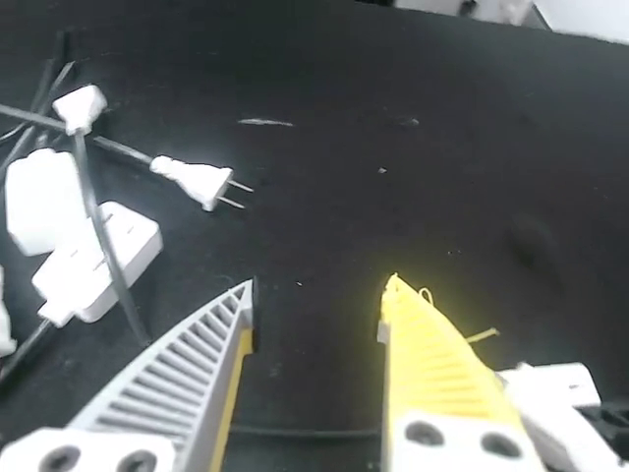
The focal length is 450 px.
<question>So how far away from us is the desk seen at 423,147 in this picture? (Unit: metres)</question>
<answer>Close to 0.301 m.</answer>
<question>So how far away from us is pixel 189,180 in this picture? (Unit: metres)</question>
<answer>Close to 0.232 m.</answer>
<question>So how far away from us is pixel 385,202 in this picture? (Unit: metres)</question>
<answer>Close to 0.263 m.</answer>
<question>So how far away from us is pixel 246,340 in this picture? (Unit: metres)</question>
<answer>Close to 0.116 m.</answer>
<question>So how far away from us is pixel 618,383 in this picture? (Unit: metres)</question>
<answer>Close to 0.212 m.</answer>
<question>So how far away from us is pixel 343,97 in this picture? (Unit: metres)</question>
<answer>Close to 0.323 m.</answer>
